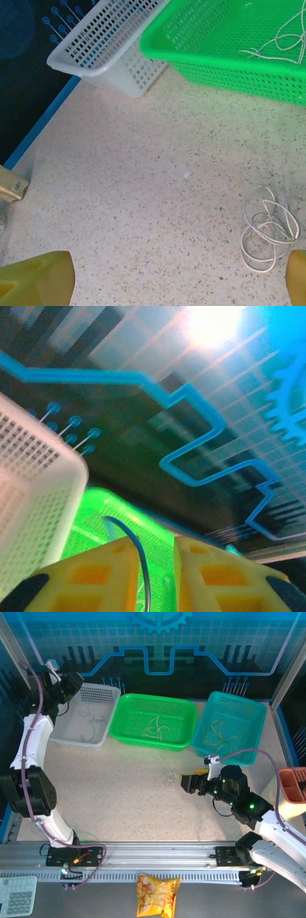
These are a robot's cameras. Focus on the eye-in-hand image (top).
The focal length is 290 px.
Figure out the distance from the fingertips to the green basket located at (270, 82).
0.270 metres
